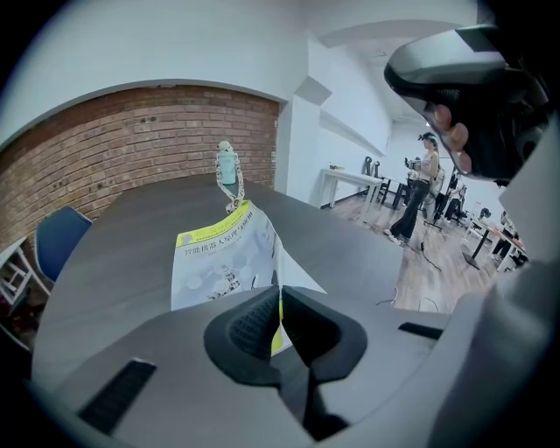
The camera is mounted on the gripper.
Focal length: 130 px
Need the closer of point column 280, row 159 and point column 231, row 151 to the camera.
Point column 231, row 151.
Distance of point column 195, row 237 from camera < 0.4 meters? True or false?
True.
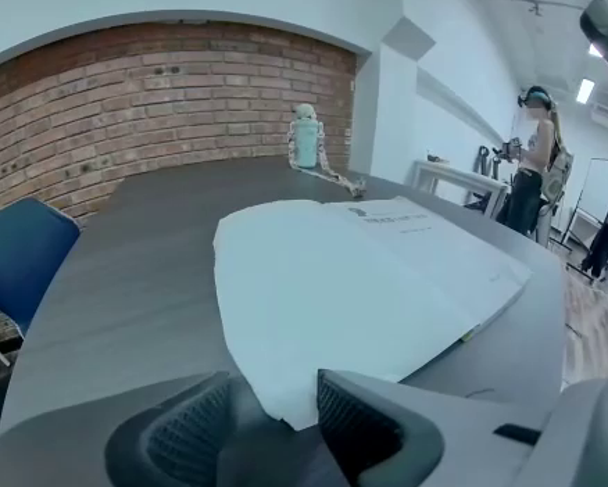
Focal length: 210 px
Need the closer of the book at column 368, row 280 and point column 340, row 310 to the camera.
Point column 340, row 310.
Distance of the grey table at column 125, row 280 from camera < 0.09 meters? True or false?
False.
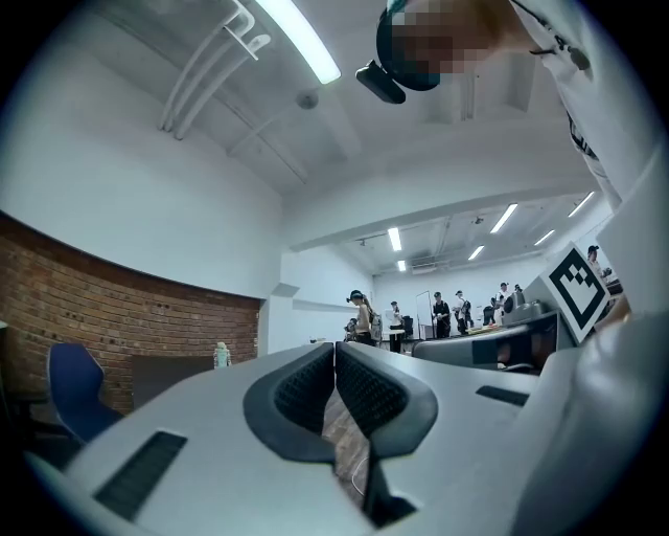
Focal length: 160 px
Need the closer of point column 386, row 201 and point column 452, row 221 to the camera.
Point column 386, row 201.
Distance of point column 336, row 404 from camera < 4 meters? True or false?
True.
